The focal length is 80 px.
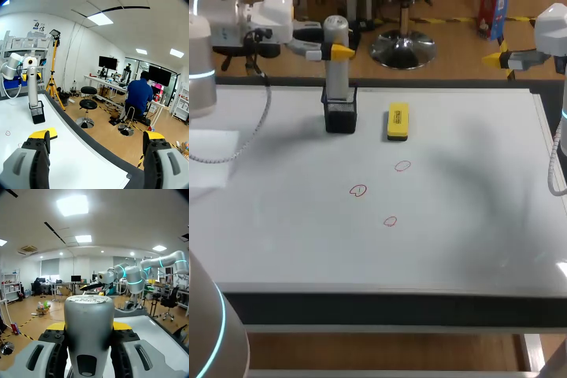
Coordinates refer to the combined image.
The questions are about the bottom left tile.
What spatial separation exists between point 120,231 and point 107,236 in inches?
24.73

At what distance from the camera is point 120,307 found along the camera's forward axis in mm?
2583

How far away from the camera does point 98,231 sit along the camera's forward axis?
2440mm

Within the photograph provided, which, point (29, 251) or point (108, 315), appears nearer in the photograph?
point (108, 315)

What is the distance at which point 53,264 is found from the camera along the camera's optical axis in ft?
15.937

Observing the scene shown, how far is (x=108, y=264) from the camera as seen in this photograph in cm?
516.4

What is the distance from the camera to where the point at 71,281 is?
15.904 feet

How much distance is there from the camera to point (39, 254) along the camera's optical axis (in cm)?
364.6

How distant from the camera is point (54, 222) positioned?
1.647 meters

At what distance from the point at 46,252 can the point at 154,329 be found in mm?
4764

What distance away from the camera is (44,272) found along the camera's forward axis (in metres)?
4.837

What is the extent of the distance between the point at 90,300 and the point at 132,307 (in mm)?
2297

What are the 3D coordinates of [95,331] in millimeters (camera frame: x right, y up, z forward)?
(1, -42, 65)

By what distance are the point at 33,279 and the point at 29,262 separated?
1215 mm

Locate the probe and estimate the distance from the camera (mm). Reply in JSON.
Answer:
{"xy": [88, 331], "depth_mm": 64}

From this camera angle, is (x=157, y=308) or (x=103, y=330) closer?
(x=103, y=330)

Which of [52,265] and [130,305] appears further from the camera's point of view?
[52,265]

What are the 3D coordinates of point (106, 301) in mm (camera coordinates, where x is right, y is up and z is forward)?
(11, -16, 76)
